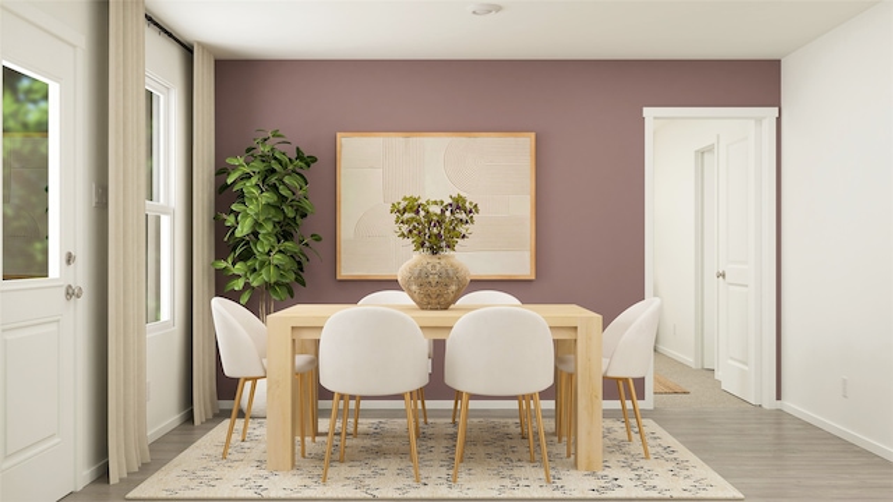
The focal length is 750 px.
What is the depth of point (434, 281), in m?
3.893
